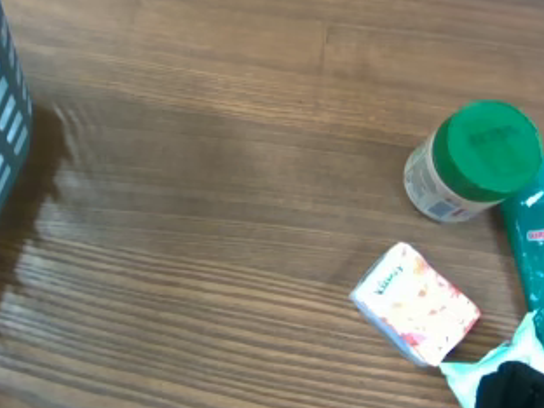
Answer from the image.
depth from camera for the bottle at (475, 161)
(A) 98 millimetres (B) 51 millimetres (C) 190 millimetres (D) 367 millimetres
D
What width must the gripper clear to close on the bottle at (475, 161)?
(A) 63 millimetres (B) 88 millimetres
A
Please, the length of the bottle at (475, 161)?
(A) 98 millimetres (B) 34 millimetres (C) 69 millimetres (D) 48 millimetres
A
